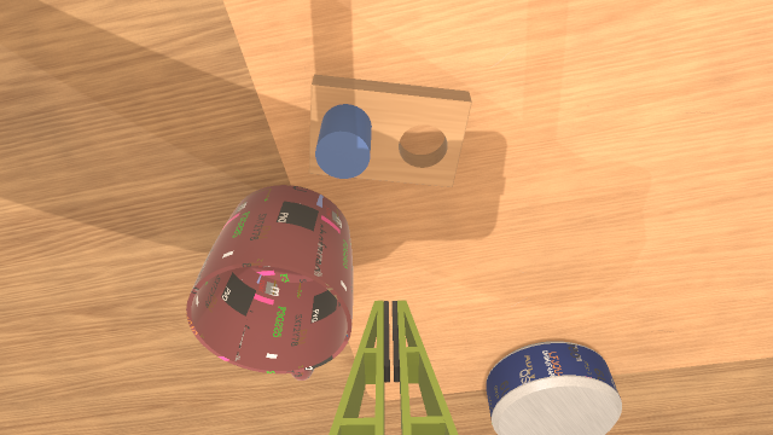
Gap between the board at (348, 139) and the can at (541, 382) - 5.7 inches
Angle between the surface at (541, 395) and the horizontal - 2°
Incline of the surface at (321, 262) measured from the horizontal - 89°
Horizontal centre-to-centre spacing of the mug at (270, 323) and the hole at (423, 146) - 3.8 inches
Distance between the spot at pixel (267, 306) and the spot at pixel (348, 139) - 4.9 inches
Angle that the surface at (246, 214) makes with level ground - 84°
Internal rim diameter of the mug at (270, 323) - 2.8 inches
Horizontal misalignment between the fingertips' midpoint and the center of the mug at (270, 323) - 3.1 inches
